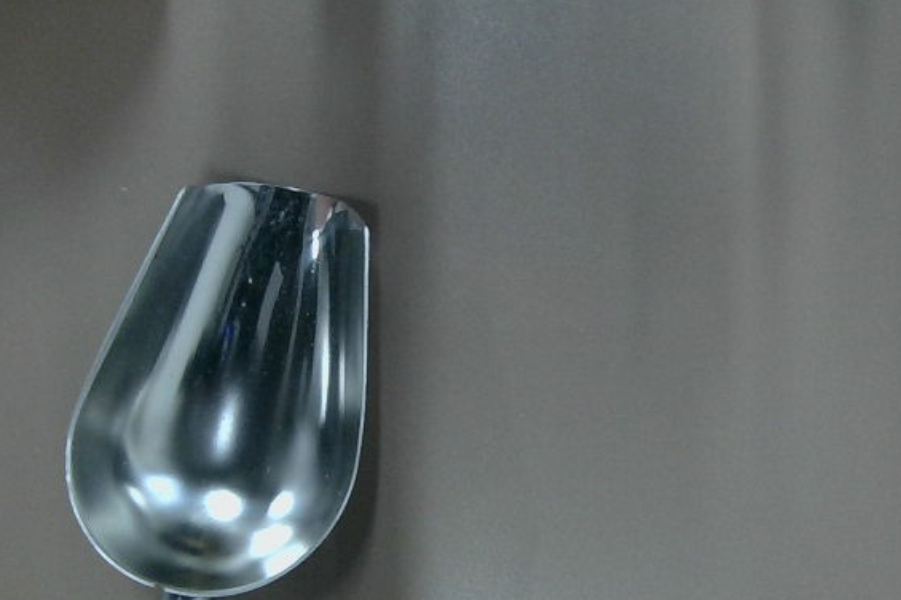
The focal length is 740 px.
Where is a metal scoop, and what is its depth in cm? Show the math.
Pixel: (214, 409)
Opposite edges: (65, 454), (351, 491)
Size in the image = √((351 - 65)² + (491 - 454)²) = 288 px
Physical size ≈ 9.4 cm
Distance from the camera = focal length × physical size / size in the image = 740 × 9.4 / 288 = 24.2 cm
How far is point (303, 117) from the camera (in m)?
0.276
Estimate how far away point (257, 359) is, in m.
0.250
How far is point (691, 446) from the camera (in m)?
0.278
